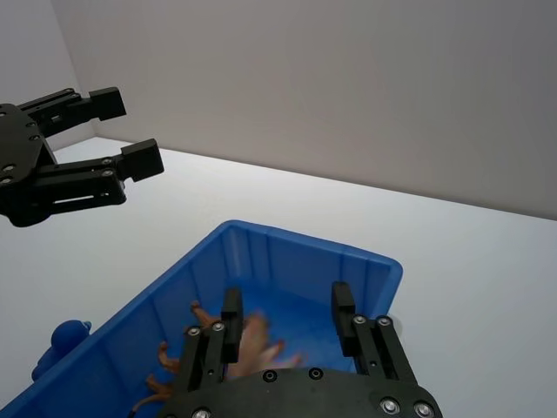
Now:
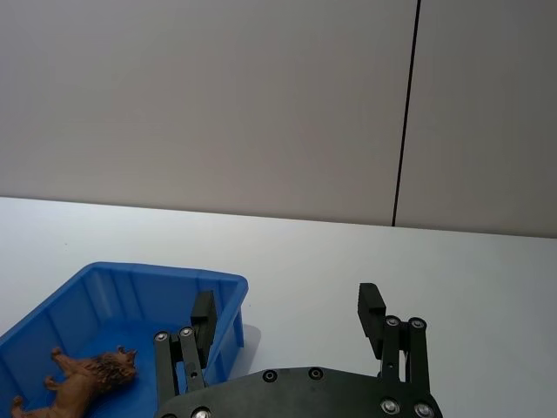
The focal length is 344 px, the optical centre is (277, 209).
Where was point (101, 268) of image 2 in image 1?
[238, 227]
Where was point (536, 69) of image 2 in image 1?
out of view
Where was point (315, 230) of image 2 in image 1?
[460, 213]
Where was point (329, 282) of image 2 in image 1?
[484, 279]
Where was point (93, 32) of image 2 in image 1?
out of view
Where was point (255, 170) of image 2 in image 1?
[396, 136]
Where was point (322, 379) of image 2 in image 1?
on the gripper
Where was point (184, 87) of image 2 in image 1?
[329, 36]
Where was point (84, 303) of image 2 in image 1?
[220, 260]
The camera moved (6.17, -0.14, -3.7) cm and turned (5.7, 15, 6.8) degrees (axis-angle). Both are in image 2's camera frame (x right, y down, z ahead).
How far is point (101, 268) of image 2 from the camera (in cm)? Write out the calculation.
Match in image 1: (238, 227)
Lens distortion: small
With the camera's turn undone = (238, 227) rotated by (-5.7, -15, -6.8) degrees = (146, 275)
Shift in x = 146 - 101 = 45 px
Pixels from centre = 146 - 277 = -131 px
Depth = (focal length * move right - pixels from centre * move ahead) / shift = (344 * 6.17 - (-131) * (-3.7)) / 45 = (2122.48 - 484.7) / 45 = 1637.78 / 45 = 36.4 cm
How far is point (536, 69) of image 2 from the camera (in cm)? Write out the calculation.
Match in image 1: out of view, so can't triangulate
Depth by eye ~ 40.8 cm
